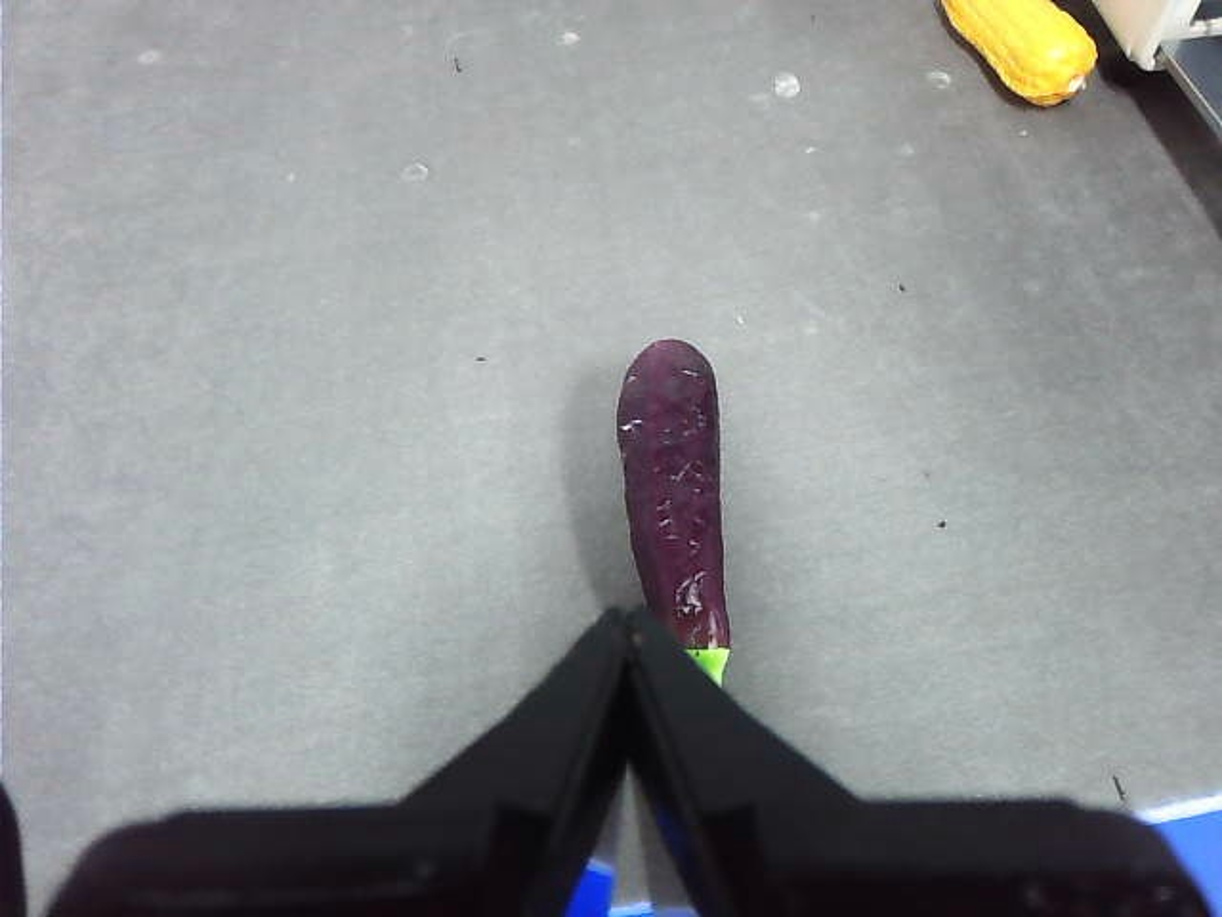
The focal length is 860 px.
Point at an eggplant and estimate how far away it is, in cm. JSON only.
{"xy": [673, 488], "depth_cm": 33.6}
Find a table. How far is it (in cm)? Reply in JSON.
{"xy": [289, 383], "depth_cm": 43.2}
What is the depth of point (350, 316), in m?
0.45
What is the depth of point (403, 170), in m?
0.51
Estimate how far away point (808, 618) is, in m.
0.35
